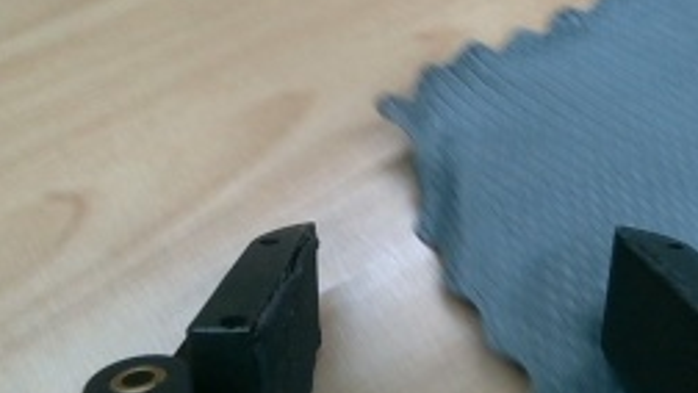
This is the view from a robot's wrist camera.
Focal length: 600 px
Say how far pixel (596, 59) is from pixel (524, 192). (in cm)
4.0 cm
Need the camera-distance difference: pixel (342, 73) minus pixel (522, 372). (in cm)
3.5 cm
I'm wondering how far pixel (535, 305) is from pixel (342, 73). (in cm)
6.6 cm
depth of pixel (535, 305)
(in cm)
10.7 cm
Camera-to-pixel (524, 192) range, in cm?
11.9 cm
